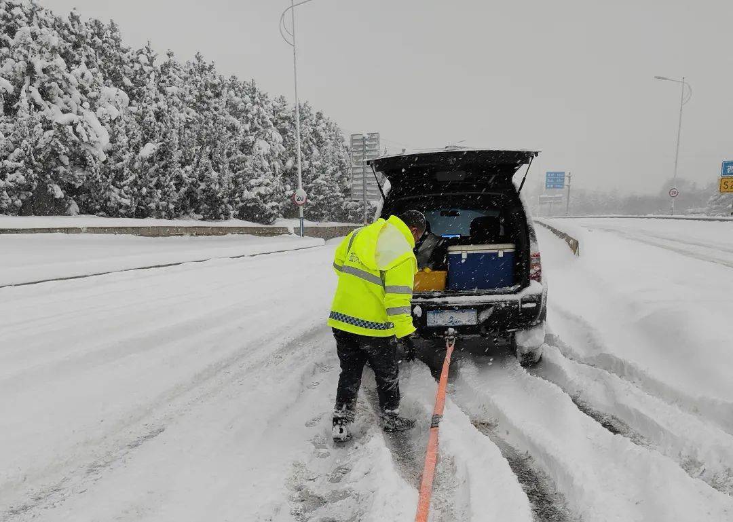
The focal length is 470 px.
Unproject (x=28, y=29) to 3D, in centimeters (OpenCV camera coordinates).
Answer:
(-1464, -1001, 2022)

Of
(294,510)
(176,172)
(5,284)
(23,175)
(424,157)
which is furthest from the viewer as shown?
(176,172)

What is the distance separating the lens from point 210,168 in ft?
96.4

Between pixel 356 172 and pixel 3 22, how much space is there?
2978cm

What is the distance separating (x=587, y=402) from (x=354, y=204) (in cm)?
4684

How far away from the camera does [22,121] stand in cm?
2020

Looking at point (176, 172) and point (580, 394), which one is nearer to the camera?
point (580, 394)

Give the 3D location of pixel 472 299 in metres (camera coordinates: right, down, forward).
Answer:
(0.95, 0.35, 4.20)

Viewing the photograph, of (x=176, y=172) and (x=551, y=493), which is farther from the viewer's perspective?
(x=176, y=172)

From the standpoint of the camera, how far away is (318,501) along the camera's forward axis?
8.13 ft

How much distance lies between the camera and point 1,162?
1983 centimetres

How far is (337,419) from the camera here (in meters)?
3.18

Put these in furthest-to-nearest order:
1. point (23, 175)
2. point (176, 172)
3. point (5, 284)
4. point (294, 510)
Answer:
point (176, 172) > point (23, 175) > point (5, 284) > point (294, 510)

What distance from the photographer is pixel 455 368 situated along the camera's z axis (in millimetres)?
4551

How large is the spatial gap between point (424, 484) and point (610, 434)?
1466 millimetres

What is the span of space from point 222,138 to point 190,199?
15.2 ft

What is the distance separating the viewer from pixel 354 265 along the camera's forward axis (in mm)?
3162

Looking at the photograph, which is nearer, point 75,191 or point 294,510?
point 294,510

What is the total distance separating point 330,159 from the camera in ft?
156

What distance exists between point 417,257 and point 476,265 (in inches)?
25.0

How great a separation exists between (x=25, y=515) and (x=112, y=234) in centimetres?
1890

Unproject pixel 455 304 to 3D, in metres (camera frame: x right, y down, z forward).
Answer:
(0.79, 0.39, 4.17)

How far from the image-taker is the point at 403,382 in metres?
4.18
